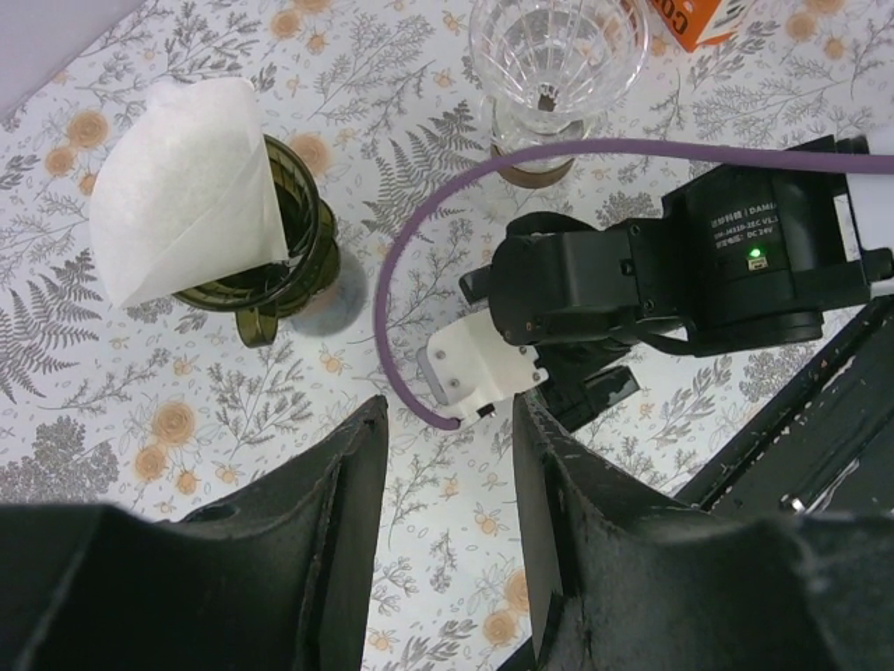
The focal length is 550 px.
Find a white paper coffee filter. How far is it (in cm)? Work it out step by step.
Position in the image: (203, 192)
Edge pixels: (158, 90), (197, 285)
Apparent span = √((197 - 158)² + (285 - 90)²) = 199 px
Actual span ≈ 10.4 cm
Depth = focal length · actual span / apparent span = 550 · 10.4 / 199 = 28.7 cm
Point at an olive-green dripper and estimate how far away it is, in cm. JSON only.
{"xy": [266, 294], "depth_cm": 30.8}
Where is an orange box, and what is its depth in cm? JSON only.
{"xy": [696, 21], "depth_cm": 49.5}
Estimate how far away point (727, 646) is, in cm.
3.9
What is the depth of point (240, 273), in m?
0.351
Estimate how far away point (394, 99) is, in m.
0.532
